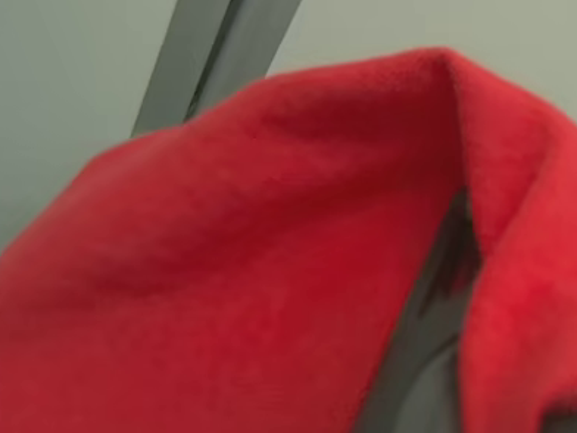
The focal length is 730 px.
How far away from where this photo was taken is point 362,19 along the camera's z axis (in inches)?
21.70

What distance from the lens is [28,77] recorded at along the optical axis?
568mm

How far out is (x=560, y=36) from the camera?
57.2 centimetres

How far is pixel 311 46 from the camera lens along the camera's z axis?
0.566 metres

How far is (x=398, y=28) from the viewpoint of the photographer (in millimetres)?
559

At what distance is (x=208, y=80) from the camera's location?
58.6 cm

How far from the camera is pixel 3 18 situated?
0.531m

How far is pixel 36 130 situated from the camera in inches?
23.78
